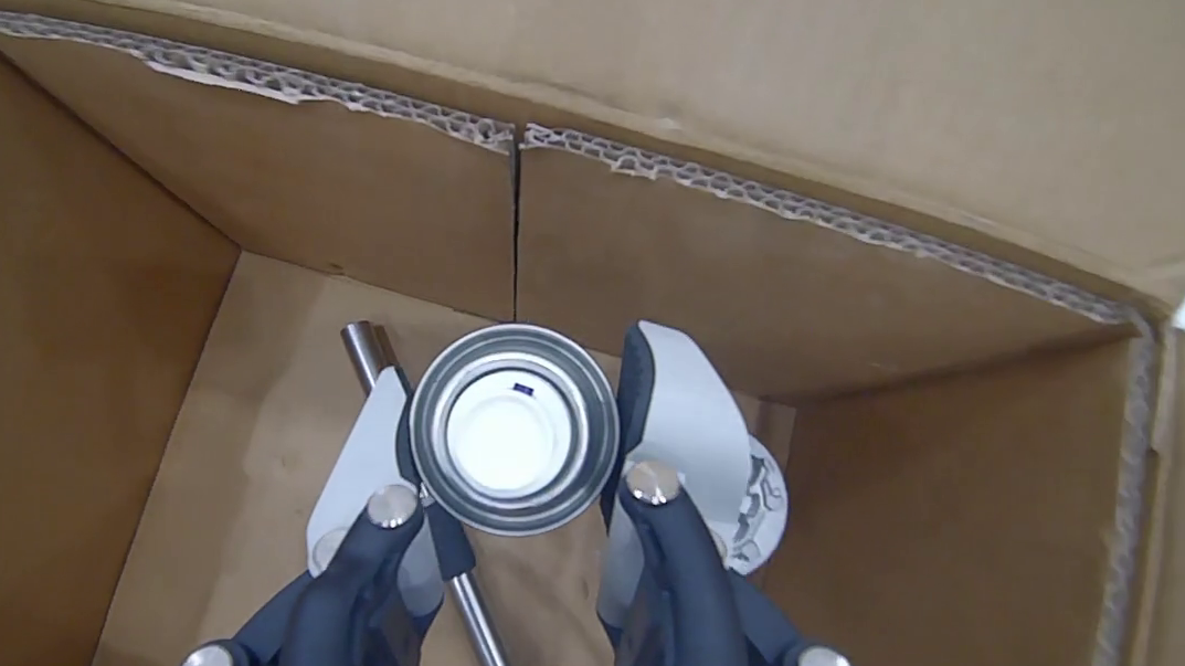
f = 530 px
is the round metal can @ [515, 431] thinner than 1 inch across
no
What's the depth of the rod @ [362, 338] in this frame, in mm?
Depth: 244 millimeters.
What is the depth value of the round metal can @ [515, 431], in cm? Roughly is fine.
Close to 10 centimeters.
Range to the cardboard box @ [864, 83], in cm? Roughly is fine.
The camera is 9 centimeters from the cardboard box @ [864, 83].
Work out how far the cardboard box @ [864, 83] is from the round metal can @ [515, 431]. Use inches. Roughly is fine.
~4 inches
